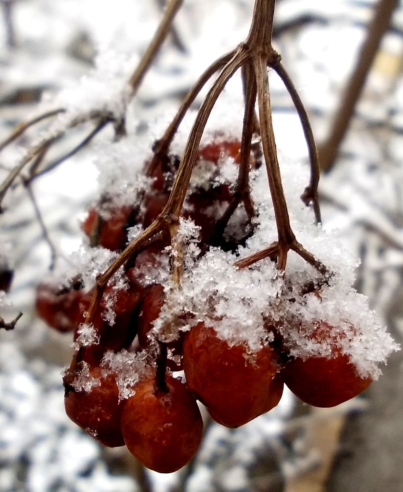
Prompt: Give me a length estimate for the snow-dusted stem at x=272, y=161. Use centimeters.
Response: 2.0cm

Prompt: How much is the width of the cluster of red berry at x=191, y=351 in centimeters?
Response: 3.0cm

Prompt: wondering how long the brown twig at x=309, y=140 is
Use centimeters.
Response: 1.7cm

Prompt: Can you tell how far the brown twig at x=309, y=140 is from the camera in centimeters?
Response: 6.9cm

